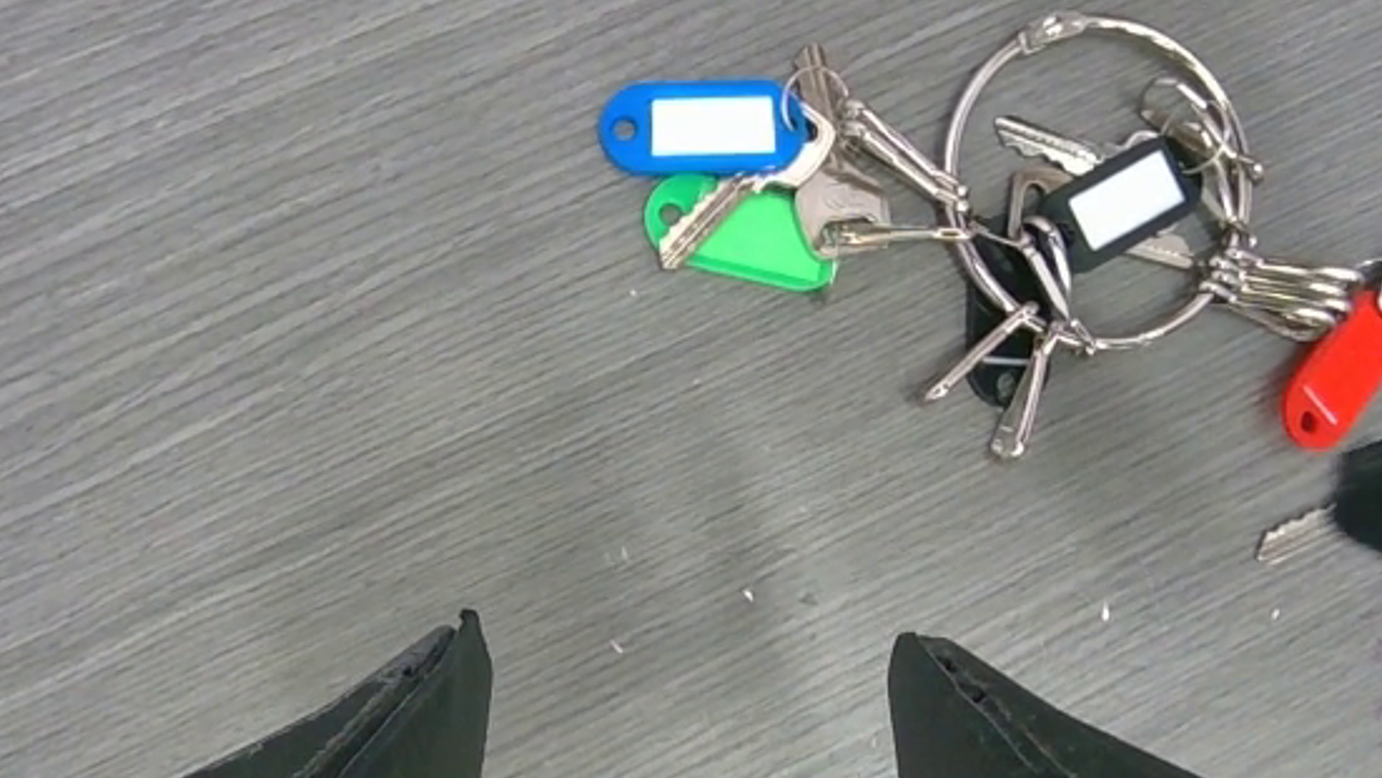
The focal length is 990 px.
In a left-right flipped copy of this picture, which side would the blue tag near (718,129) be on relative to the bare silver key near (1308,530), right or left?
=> right
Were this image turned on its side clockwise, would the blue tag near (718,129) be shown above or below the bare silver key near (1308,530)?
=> above
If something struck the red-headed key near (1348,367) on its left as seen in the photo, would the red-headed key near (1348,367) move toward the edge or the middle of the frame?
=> the edge
